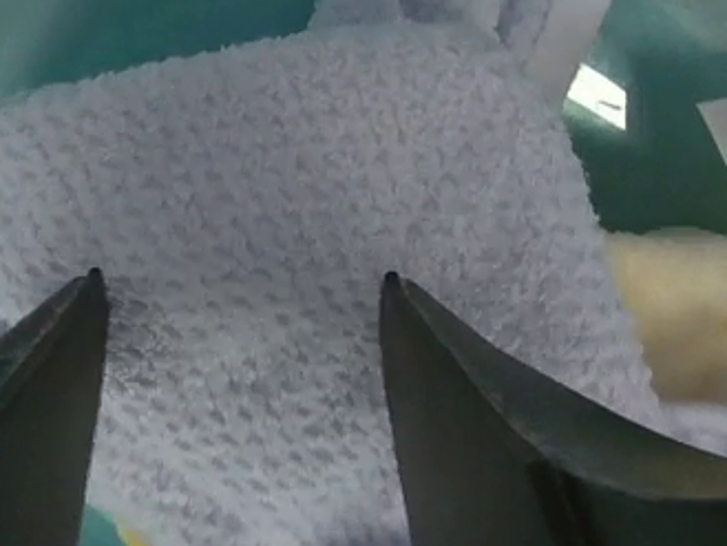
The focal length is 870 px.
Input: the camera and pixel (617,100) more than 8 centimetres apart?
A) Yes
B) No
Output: A
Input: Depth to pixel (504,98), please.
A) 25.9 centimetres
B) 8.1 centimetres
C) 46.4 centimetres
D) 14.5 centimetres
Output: D
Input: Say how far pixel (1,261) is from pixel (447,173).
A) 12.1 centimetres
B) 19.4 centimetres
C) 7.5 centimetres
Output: C
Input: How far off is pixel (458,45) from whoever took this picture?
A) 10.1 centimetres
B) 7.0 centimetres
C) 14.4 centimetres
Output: C
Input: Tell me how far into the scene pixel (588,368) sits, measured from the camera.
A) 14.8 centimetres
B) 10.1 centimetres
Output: A
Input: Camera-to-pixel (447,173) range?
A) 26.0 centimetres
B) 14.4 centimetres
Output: B
